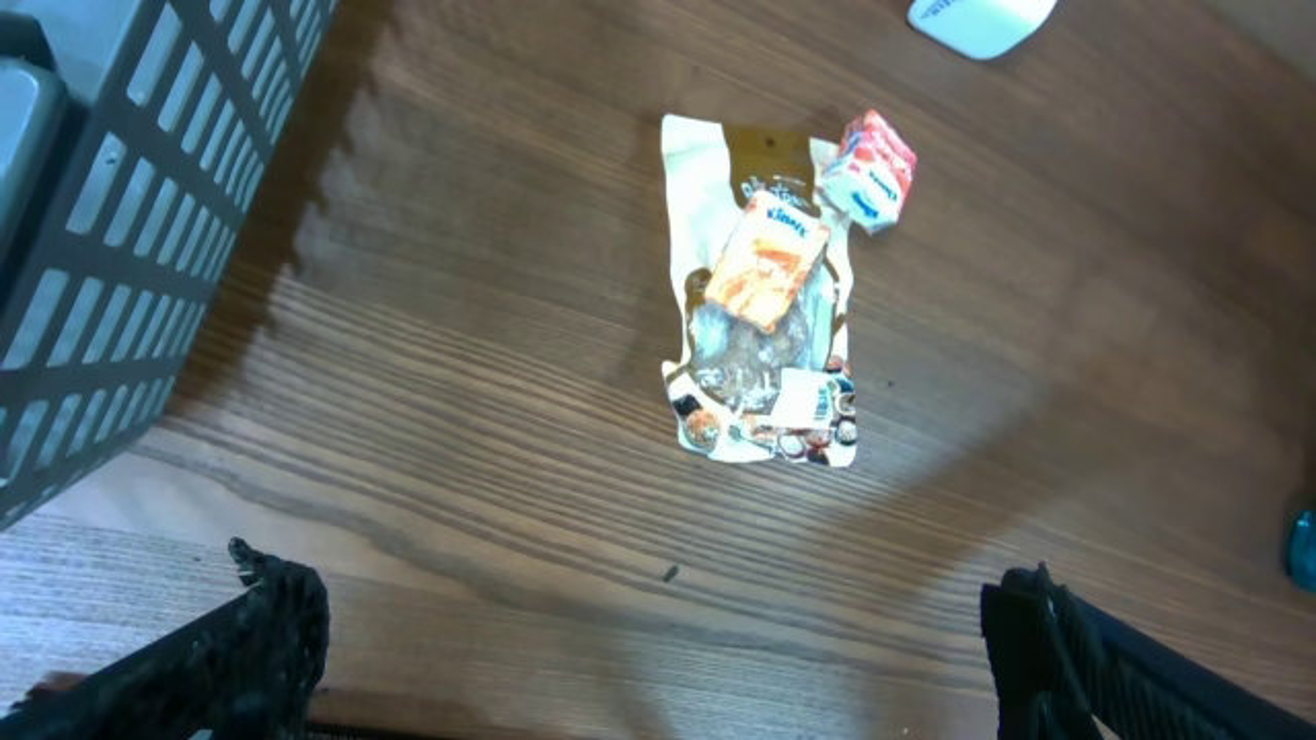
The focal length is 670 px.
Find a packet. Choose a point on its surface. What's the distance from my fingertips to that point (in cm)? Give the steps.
Where the fingertips would meet: pixel (653, 607), depth ≈ 9.5 cm
Packet: pixel (761, 387), depth ≈ 43.4 cm
Forward = object depth - fingertip depth = 43.4 - 9.5 = 33.9 cm
Right of the fingertips ≈ 6.7 cm
Down from the fingertips ≈ -2.4 cm
Total distance = √(forward² + right² + down²) = √(33.9² + 6.7² + (-2.4)²) = 34.6 cm
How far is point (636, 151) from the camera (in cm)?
43.2
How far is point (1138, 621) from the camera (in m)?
0.593
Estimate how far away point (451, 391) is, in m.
0.397
